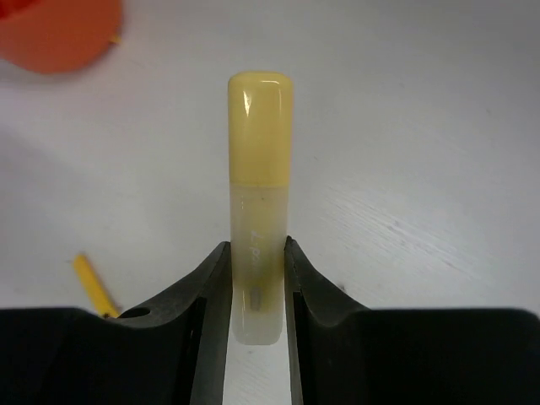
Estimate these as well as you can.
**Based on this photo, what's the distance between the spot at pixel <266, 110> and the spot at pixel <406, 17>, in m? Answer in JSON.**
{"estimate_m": 0.295}

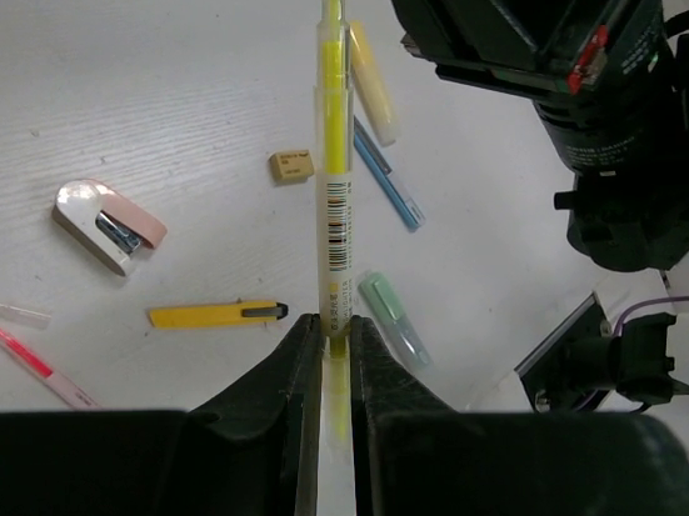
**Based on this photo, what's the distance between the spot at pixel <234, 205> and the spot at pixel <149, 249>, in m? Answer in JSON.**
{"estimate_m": 0.074}

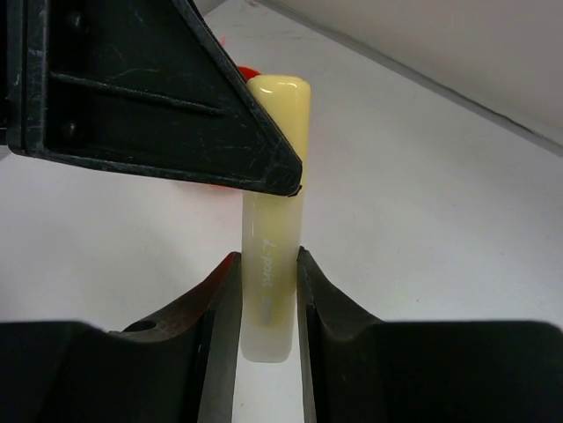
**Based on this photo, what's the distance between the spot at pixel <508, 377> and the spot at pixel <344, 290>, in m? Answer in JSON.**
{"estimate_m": 0.379}

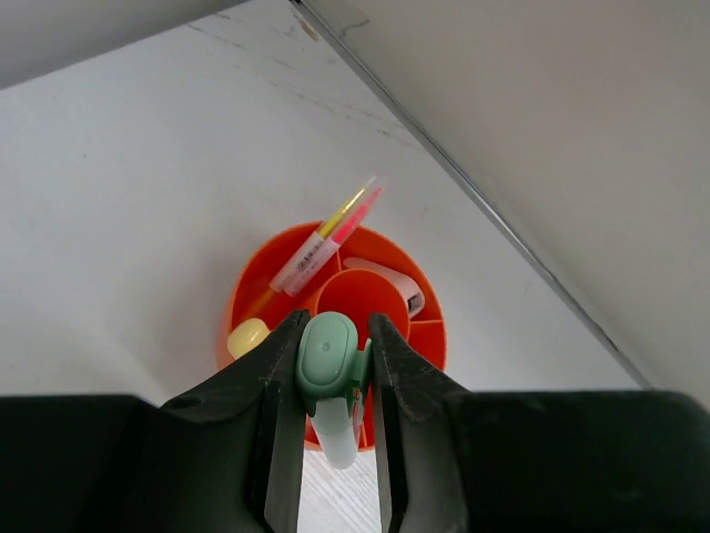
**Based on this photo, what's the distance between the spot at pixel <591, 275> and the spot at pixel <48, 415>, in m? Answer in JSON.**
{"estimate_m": 0.556}

